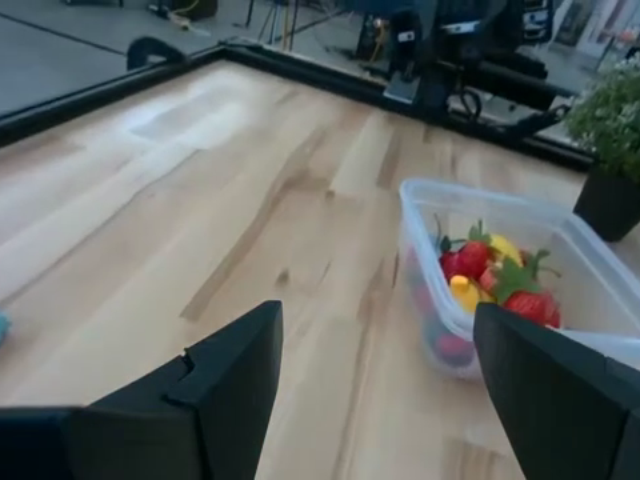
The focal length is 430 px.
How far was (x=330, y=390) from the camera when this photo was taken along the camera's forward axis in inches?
9.56

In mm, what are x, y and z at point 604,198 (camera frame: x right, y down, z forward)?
(344, -51, 503)

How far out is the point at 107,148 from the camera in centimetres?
38.7

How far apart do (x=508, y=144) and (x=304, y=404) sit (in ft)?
1.964

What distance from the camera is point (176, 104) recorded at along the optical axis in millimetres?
474

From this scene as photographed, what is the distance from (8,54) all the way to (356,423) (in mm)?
3112

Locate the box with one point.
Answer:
(538,279)

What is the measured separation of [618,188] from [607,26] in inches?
122.48

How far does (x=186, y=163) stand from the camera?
0.391 meters

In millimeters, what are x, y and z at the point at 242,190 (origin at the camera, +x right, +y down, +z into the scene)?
(-67, -43, 376)

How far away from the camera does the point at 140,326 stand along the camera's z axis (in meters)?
0.254

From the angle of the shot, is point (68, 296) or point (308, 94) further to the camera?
point (308, 94)

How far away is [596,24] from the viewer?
281.8 centimetres

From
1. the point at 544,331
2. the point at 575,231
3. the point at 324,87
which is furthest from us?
the point at 324,87

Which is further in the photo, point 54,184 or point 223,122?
point 223,122

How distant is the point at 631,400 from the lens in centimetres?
5.8

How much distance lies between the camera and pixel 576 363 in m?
0.069

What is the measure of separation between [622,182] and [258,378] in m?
0.542
